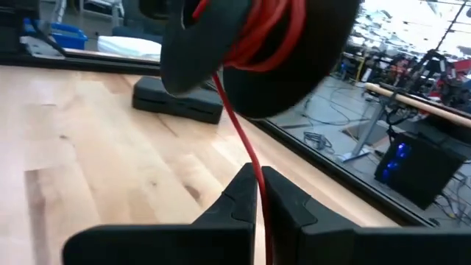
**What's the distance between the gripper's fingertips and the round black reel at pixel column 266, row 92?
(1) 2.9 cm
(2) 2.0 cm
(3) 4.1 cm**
3

